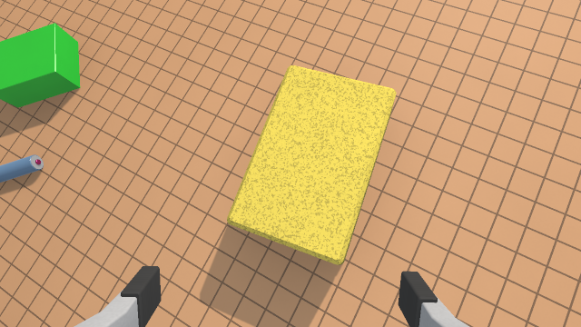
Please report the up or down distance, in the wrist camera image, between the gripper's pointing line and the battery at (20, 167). In the end effector frame, the vertical misalignment between the approach axis and the battery at (20, 167) is 16 mm up.
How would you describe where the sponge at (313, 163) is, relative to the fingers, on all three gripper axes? I can touch the sponge at (313, 163) with my fingertips by moving 15 mm right, 30 mm up and 59 mm forward.
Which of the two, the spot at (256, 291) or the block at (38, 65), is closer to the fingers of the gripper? The fingertips lie closer to one of the spot at (256, 291) and the block at (38, 65): the spot at (256, 291).
